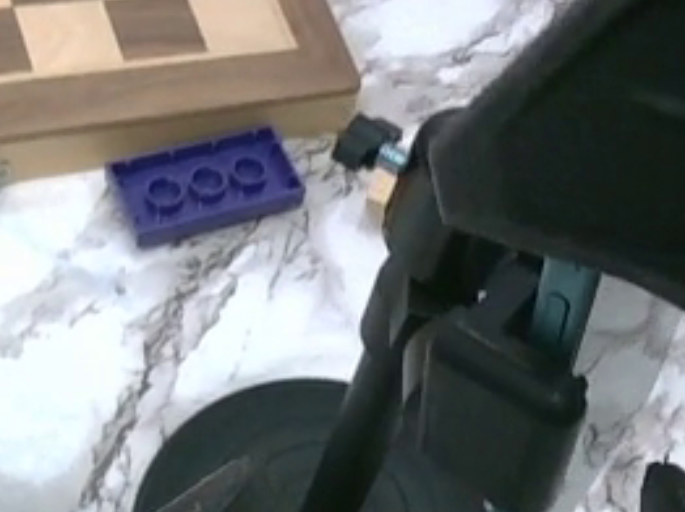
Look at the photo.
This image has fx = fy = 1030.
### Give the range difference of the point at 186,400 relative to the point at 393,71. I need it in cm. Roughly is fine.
-10 centimetres

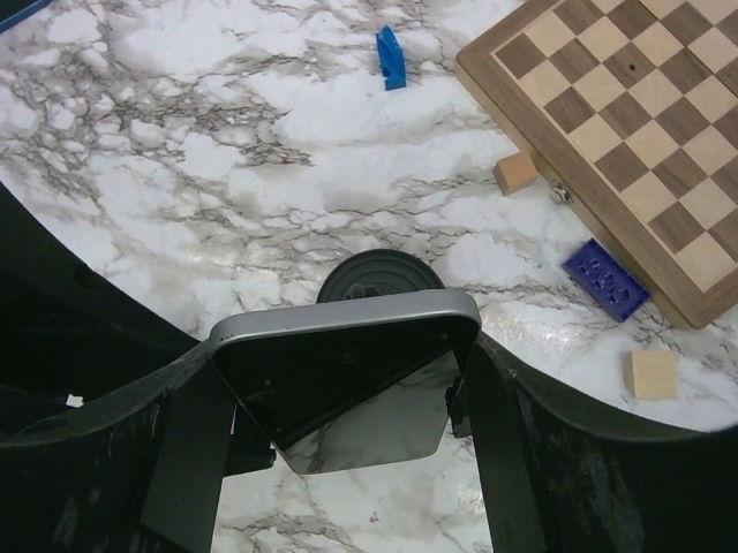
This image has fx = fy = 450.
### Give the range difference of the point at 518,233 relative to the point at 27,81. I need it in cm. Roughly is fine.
-7 centimetres

